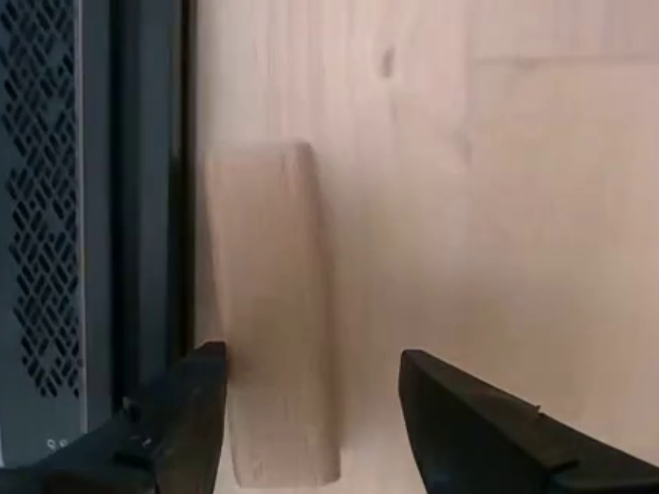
Centering the claw on the tan block at pixel (269, 302) means moving it 1.3 centimeters left and 1.3 centimeters up.
The forward distance from the fingertips along the gripper's pointing direction to the tan block at pixel (269, 302) is 0.8 centimeters.
